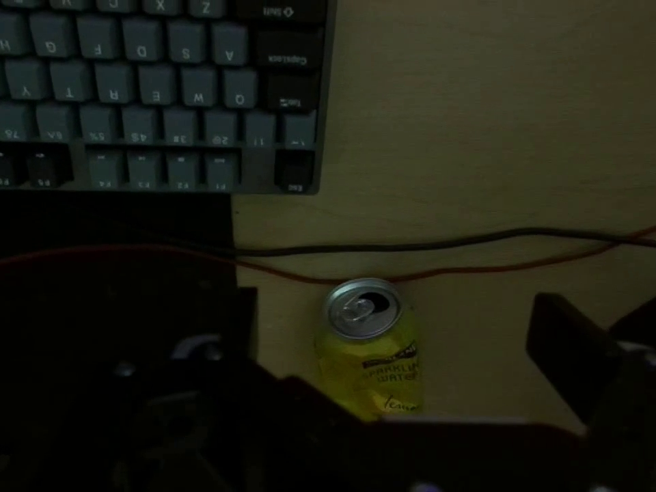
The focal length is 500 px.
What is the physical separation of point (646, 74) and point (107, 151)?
0.994 ft

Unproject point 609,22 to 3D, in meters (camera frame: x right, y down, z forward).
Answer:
(0.149, -0.119, 0.274)

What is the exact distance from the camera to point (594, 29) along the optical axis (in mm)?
275

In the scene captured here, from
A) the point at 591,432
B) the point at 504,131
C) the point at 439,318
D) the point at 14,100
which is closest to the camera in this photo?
the point at 591,432

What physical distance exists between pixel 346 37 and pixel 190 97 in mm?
85

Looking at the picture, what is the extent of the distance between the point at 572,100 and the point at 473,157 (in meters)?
0.063

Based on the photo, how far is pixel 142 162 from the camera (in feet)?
0.852

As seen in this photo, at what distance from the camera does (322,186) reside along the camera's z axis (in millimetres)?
307

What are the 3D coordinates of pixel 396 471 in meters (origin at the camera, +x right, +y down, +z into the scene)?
(0.010, 0.032, 0.072)

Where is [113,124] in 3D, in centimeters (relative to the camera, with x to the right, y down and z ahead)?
(-11.0, -6.2, 25.2)

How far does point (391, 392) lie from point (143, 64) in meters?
0.254

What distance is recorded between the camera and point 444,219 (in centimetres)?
33.4

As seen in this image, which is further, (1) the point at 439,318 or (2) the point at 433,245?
(1) the point at 439,318

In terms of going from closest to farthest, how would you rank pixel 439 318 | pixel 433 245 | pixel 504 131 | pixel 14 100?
pixel 14 100
pixel 504 131
pixel 433 245
pixel 439 318

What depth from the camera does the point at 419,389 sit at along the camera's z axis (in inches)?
13.94

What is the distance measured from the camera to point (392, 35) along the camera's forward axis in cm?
26.1

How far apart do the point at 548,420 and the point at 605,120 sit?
12.20 inches

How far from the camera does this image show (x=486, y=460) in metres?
0.087

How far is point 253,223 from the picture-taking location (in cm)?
31.5

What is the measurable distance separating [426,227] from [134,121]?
191 mm

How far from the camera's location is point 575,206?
1.129ft

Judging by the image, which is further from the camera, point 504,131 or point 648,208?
point 648,208

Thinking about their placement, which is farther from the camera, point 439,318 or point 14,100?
point 439,318
